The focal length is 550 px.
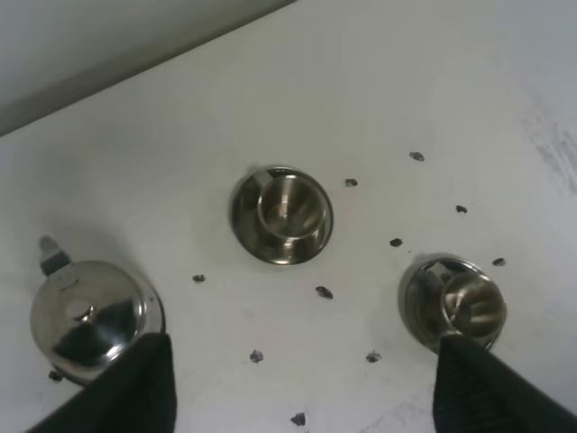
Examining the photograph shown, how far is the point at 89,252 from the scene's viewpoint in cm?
47.7

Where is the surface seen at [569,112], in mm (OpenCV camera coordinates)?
(294, -107, 579)

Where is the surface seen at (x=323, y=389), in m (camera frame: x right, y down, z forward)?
(0.030, 0.148, 0.465)

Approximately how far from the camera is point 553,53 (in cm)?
59.8

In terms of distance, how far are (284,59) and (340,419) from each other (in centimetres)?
34.4

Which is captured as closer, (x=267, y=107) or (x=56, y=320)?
(x=56, y=320)

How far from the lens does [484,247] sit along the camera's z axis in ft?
1.716

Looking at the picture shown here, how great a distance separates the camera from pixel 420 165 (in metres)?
0.540

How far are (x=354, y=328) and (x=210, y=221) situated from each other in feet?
0.527

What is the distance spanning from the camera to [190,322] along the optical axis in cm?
46.8

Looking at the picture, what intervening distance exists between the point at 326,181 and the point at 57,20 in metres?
0.282

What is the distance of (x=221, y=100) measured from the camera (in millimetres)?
535

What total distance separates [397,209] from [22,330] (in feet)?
1.123

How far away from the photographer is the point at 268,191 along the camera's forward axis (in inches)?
18.80

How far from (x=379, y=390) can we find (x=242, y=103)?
11.56 inches

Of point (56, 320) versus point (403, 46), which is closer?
point (56, 320)

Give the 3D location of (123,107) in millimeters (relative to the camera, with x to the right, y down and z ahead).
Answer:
(-154, -100, 520)

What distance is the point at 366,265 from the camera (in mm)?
502

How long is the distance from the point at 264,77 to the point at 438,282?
0.850ft

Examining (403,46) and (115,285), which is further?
(403,46)

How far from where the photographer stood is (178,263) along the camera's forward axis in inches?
19.01
